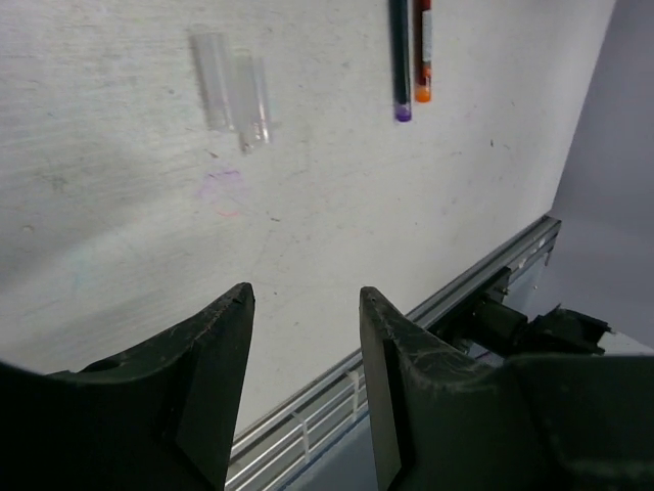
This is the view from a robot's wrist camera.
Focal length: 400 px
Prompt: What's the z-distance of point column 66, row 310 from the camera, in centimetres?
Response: About 17.0 cm.

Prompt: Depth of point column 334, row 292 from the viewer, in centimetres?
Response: About 30.4 cm.

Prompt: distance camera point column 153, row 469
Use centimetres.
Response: About 7.0 cm.

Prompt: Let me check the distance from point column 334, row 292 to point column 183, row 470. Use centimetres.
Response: About 22.8 cm.

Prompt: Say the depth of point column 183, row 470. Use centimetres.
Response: About 8.0 cm.

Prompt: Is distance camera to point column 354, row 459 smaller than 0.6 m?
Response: Yes.

